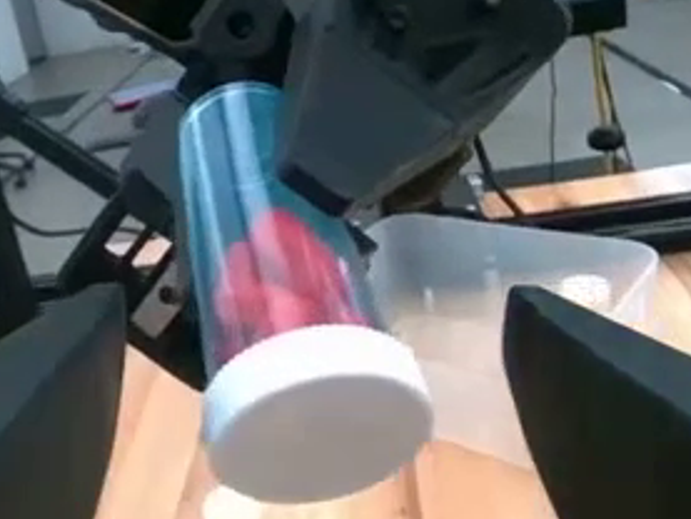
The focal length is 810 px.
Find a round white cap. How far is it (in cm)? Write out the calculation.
Pixel: (318, 400)
Edges: (206, 441), (426, 386)
Size in the image = sqrt((426 - 206)^2 + (441 - 386)^2) = 227 px
Actual size ≈ 2.8 cm
Depth = focal length * actual size / size in the image = 810 * 2.8 / 227 = 10.0 cm
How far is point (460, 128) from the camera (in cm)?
15.7
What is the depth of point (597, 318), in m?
0.093
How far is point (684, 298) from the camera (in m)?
0.576
